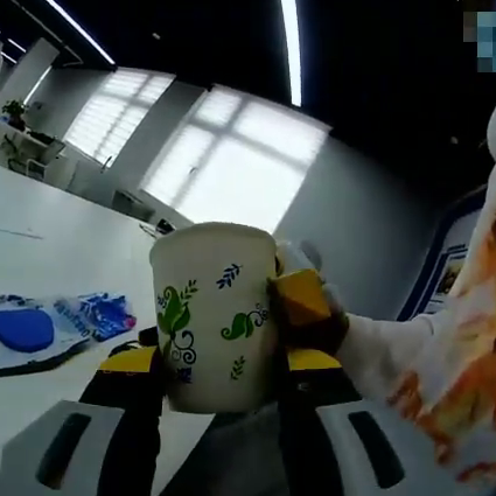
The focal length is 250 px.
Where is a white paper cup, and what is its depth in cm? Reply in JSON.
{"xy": [214, 269], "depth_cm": 9.9}
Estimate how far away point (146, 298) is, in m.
0.63
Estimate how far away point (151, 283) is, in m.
0.76
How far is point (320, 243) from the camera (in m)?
2.34
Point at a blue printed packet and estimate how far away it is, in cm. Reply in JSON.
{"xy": [93, 318], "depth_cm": 36.4}
